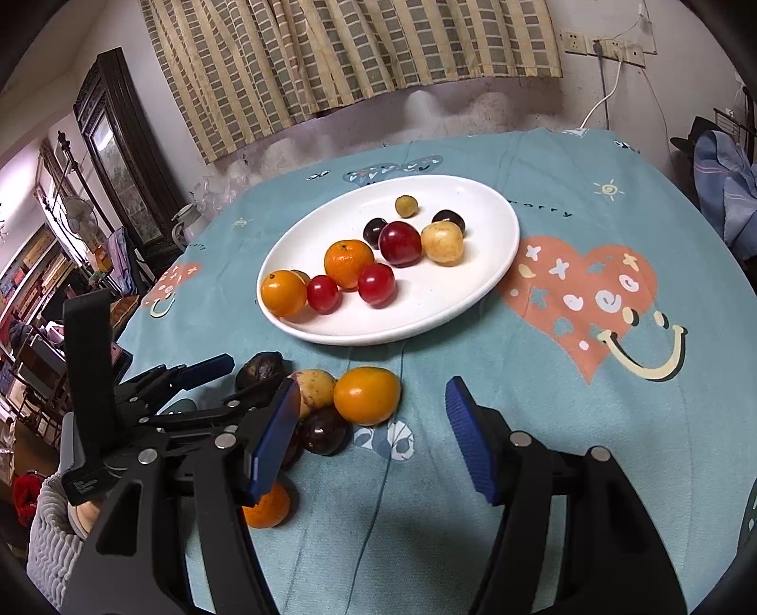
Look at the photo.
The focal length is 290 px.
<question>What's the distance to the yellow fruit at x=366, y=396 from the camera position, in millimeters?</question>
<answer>160 mm</answer>
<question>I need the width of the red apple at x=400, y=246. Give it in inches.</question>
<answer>1.5 in</answer>
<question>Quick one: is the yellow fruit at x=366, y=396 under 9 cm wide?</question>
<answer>yep</answer>
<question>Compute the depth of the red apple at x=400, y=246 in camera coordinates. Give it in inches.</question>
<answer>9.7 in</answer>
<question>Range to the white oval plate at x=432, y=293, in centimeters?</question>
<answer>23.2 cm</answer>
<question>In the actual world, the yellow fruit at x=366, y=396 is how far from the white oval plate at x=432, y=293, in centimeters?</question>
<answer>10.8 cm</answer>
